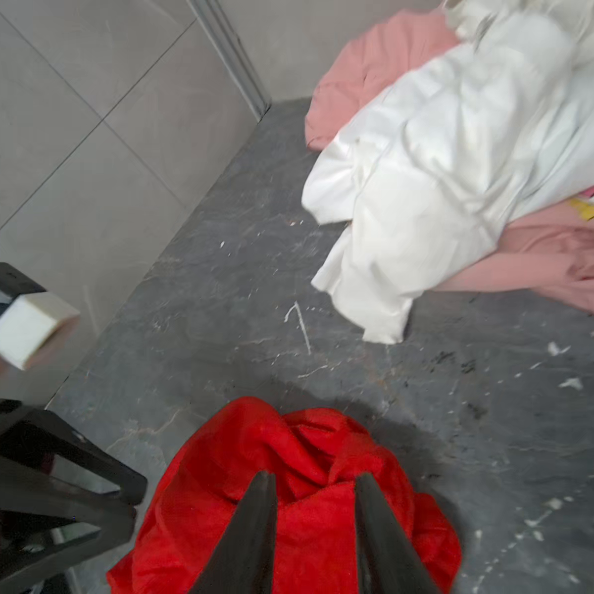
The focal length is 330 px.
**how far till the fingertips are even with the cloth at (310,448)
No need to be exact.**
11 cm

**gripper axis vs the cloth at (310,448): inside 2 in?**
no

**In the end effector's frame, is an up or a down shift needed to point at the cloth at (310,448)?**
down

